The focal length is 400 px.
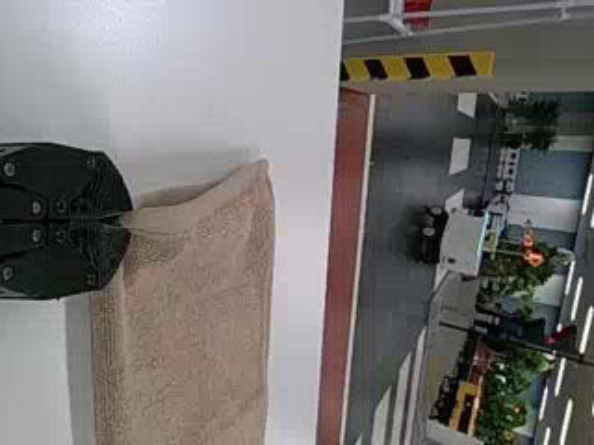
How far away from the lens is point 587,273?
10.44 m

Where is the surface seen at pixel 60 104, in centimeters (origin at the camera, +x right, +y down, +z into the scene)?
(-12.2, -6.1, 19.7)

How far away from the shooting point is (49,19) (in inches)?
7.30

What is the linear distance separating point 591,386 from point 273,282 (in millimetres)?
9909

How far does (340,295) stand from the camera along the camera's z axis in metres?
2.89

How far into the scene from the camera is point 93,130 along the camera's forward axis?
0.21 meters

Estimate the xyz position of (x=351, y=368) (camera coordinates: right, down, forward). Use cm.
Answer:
(45.1, 122.8, 343.3)

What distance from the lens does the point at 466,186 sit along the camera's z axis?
8165 mm

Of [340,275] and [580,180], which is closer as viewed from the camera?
[340,275]

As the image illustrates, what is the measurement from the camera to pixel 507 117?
43.591ft

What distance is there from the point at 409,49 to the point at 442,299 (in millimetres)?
5990

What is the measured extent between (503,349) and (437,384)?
564.0 centimetres

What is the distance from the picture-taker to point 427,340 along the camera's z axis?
21.455ft

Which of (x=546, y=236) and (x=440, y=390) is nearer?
(x=440, y=390)

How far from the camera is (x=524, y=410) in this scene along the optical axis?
367.79 inches

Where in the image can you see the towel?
[197, 314]

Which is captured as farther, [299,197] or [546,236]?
[546,236]

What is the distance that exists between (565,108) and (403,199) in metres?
11.37
